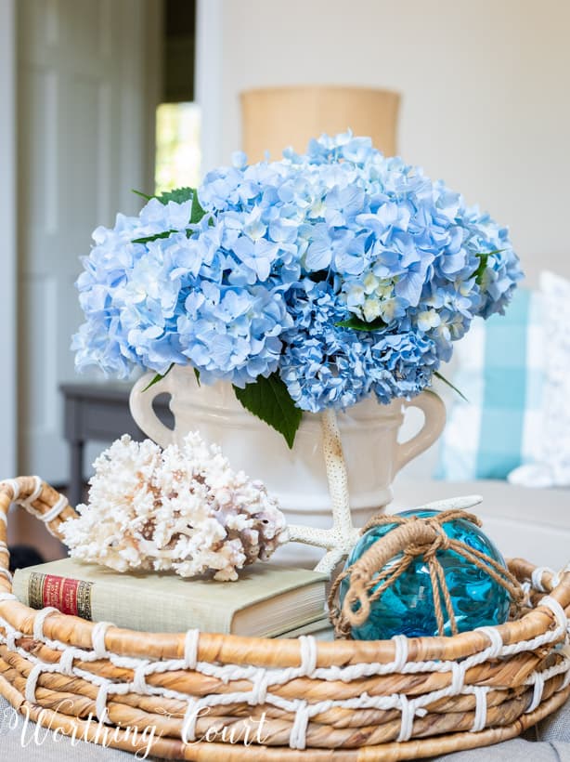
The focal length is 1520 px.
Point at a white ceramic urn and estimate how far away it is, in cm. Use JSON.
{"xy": [305, 452], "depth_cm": 139.9}
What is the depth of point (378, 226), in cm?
131.0
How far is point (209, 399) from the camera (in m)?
1.406
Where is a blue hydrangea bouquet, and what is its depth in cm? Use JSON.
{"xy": [295, 281], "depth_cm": 130.9}
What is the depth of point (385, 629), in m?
1.247
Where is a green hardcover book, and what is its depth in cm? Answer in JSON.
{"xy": [177, 597], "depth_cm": 119.9}
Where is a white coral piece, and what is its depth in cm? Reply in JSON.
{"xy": [174, 512], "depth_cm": 124.5}
